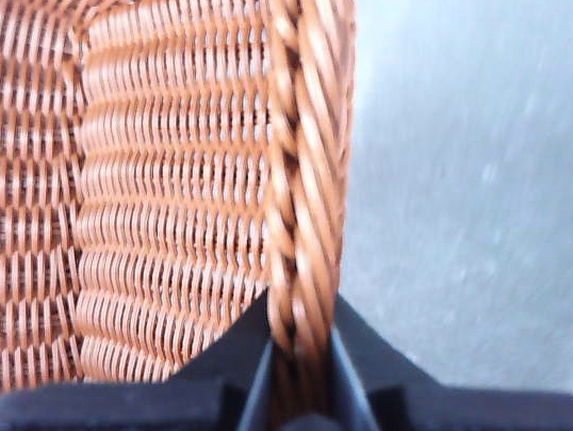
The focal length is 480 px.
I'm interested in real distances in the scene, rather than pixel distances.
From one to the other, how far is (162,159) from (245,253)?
58mm

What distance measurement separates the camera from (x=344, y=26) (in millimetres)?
91

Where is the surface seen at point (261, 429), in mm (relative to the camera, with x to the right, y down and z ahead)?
(-5, 41, 94)

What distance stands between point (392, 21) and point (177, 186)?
0.434 m

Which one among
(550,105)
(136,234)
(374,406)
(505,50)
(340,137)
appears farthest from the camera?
(505,50)

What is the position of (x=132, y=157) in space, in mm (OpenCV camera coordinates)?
(-66, -25, 210)

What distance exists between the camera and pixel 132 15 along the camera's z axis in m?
0.209

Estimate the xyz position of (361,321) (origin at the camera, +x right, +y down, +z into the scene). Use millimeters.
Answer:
(16, 23, 105)

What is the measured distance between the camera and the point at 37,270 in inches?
8.78

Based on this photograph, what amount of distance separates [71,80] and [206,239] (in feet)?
0.348

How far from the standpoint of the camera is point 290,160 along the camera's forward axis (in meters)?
0.093

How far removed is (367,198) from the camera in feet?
1.461

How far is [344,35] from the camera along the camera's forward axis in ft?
0.302

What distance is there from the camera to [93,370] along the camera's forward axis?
22.4 centimetres

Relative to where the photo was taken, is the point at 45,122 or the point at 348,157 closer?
the point at 348,157

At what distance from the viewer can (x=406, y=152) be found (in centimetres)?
45.7

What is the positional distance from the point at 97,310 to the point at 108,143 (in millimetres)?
75

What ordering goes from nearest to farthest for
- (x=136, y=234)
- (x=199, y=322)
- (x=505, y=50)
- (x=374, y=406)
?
(x=374, y=406)
(x=199, y=322)
(x=136, y=234)
(x=505, y=50)

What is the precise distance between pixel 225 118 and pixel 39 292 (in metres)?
0.120

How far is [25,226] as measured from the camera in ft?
0.711

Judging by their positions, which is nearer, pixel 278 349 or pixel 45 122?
pixel 278 349

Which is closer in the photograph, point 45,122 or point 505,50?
point 45,122
